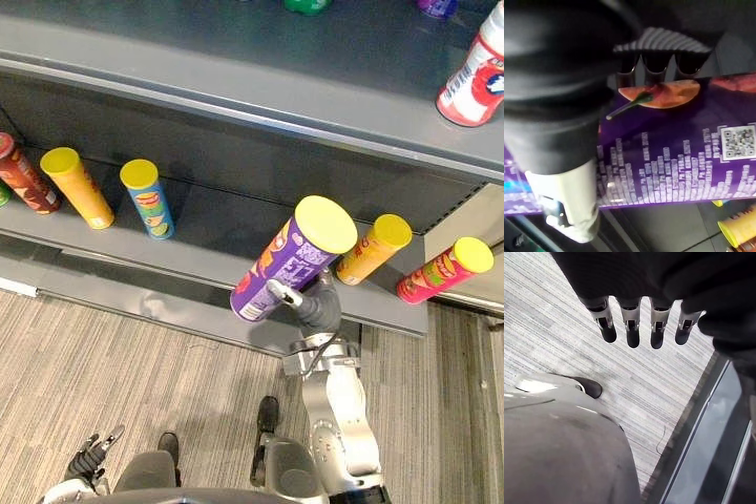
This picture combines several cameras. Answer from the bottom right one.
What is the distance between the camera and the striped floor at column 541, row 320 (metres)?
0.584 m.
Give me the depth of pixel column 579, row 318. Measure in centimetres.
59.8 cm.
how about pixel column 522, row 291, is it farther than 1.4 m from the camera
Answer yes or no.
No.
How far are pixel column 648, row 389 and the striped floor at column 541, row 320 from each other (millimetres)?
429 mm.
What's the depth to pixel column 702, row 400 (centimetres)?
54.2 cm.
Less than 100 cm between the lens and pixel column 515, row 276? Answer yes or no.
Yes.
